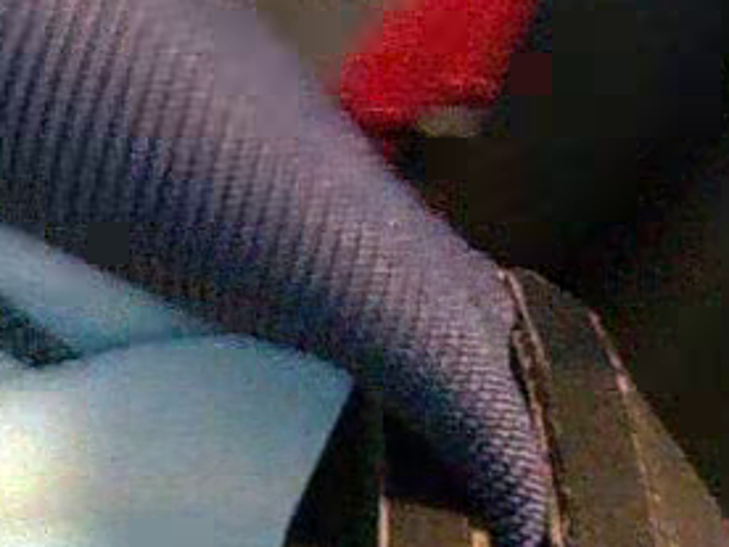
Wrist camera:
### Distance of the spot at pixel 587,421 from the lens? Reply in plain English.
Its depth is about 74 mm.

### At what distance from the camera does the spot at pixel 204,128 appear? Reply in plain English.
It's roughly 57 mm from the lens.

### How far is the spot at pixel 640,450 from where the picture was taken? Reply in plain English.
Somewhere near 73 mm.

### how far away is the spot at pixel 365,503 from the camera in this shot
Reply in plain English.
Roughly 71 mm from the viewpoint.

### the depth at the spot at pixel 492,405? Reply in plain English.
67 mm or so.

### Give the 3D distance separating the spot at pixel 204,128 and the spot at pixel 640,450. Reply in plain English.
About 37 mm.

